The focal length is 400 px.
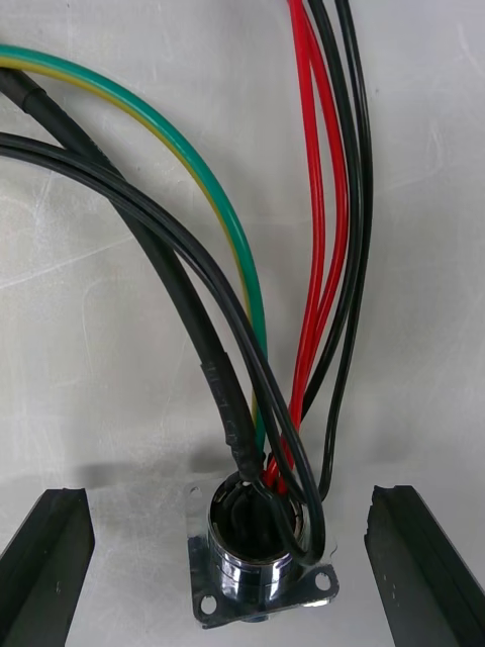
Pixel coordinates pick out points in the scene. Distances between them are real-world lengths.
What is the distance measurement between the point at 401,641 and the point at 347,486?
3.4 centimetres

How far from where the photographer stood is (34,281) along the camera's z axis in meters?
0.086

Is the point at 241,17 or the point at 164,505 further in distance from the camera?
the point at 164,505

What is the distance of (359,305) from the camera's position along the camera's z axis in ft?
0.292

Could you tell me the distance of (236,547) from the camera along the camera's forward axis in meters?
0.082

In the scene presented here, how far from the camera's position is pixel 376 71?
0.078 m

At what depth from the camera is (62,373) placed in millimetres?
92

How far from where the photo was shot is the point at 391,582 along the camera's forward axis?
94 mm

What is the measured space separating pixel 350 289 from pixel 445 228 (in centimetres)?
2.5

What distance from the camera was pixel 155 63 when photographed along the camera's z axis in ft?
0.245

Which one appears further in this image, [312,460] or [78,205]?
[312,460]

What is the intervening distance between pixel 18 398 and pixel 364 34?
10.8 cm

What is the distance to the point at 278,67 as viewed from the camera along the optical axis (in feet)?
0.250

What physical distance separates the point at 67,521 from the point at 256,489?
4.6cm

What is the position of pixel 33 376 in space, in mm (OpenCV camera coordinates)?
(-48, 13, 91)

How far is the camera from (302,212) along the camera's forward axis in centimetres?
8.4

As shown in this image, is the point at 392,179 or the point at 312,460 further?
the point at 312,460

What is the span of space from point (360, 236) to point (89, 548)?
10.4cm

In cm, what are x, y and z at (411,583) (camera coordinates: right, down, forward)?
(3.7, 5.6, 8.4)

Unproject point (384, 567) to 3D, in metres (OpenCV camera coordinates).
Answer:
(0.036, 0.062, 0.098)

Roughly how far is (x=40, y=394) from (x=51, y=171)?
0.050m
